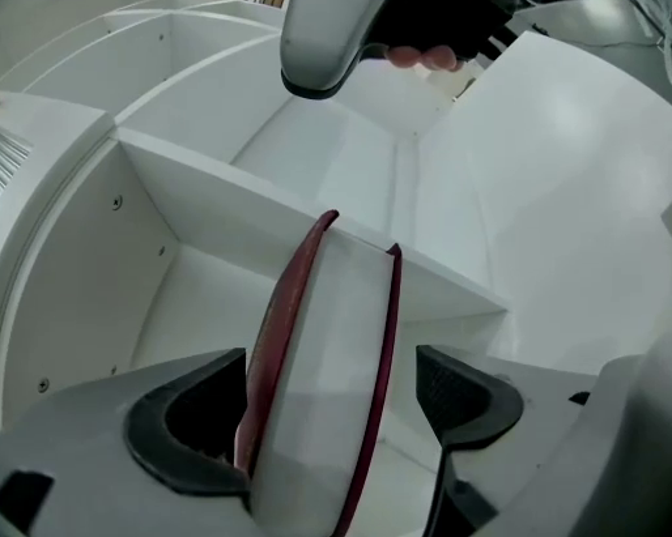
The distance between the lens and the book at x=313, y=353 is 3.0 inches.
The point at x=502, y=241 appears at a camera distance of 10.5 inches.
The camera sees the point at x=408, y=358 at a depth of 13.4 inches.
Of the point at x=480, y=220 and the point at x=233, y=255, the more remote from the camera is the point at x=480, y=220.
The distance of the book at x=313, y=353 from the point at x=502, y=241 is about 13.7 inches.
A string stretched from the point at x=408, y=358 to the point at x=215, y=128 would measure 25.8 inches.
From the viewpoint of this photo, the point at x=456, y=178 is 16.2 inches away.
Along the camera's viewing axis, the point at x=502, y=179 is 11.3 inches out.
